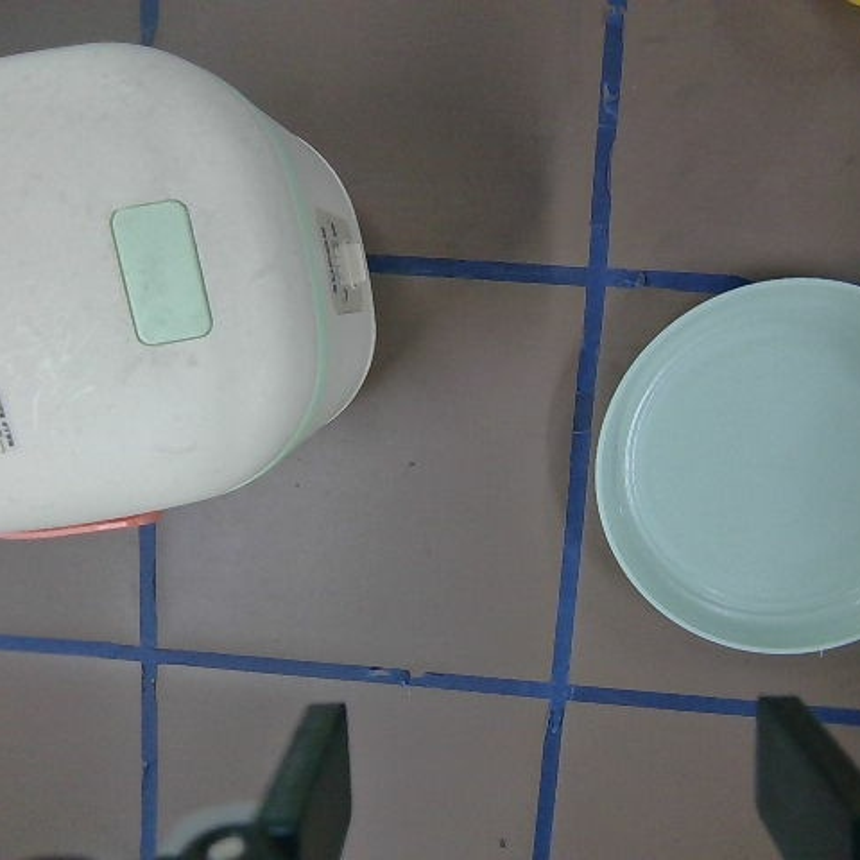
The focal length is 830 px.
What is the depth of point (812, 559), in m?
0.456
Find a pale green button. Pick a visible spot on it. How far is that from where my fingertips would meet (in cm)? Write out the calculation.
Where the fingertips would meet: at (550, 735), depth ≈ 16.0 cm
Pale green button: at (154, 242), depth ≈ 27.1 cm
Forward = object depth − fingertip depth = 27.1 − 16.0 = 11.1 cm
Right of the fingertips ≈ -12.2 cm
Down from the fingertips ≈ -12.0 cm
Total distance = √(forward² + right² + down²) = √(11.1² + (-12.2)² + (-12.0)²) = 20.4 cm
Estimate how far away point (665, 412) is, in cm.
44.4
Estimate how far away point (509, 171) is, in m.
0.440
